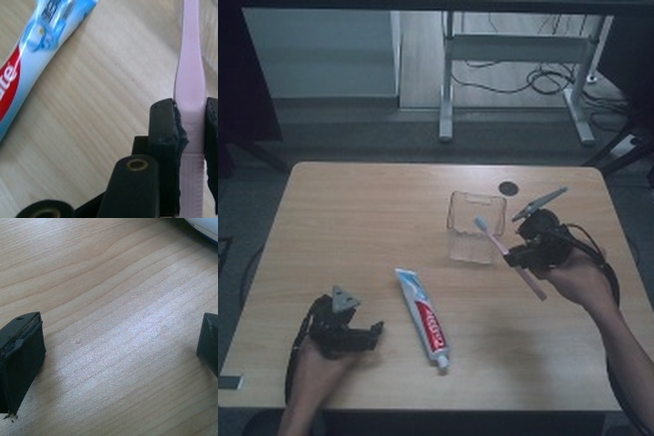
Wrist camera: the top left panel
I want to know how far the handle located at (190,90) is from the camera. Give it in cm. around 9.2 centimetres
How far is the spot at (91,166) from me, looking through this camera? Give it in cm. around 24.4 centimetres
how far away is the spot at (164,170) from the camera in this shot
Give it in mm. around 74 millimetres
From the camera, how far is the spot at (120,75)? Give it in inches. around 10.2 inches
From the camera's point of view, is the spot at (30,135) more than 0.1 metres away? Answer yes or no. yes
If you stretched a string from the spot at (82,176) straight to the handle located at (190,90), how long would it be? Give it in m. around 0.173 metres
